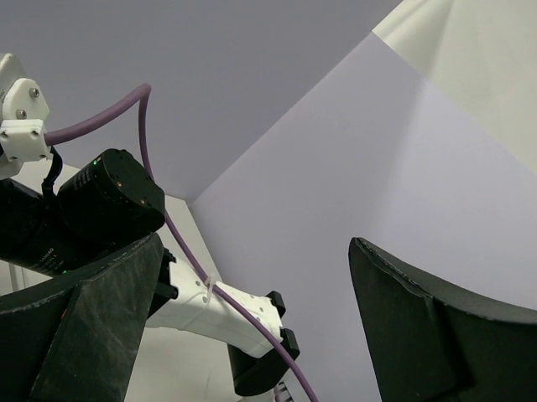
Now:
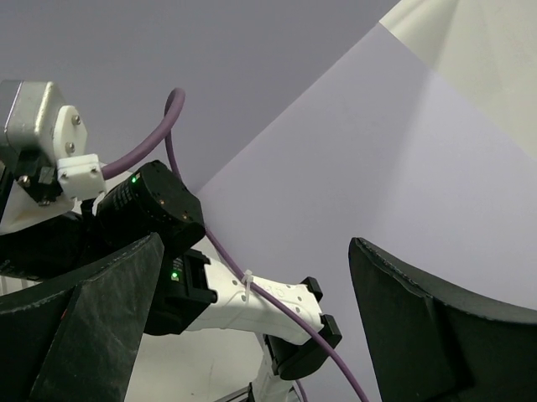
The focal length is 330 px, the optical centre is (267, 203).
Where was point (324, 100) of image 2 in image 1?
[319, 109]
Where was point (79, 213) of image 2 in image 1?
moved
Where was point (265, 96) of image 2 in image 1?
[260, 106]
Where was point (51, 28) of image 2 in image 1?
[45, 44]
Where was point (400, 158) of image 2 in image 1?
[395, 166]
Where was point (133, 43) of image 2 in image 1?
[127, 57]
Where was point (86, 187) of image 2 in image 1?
moved
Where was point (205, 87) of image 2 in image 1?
[199, 98]
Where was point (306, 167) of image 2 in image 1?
[302, 175]
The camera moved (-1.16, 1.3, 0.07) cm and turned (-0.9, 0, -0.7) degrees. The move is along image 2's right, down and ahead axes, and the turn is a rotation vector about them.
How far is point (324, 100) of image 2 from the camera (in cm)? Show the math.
In image 1: (319, 109)
Lens distortion: small
Corrected for the turn = (319, 109) rotated by (0.9, 0, 0.7) degrees = (320, 104)
Shift in x = 320 - 324 = -4 px, too small to triangulate
Depth: about 109.5 cm
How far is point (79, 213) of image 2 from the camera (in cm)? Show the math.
In image 1: it moved, so can't triangulate
Depth: about 24.8 cm
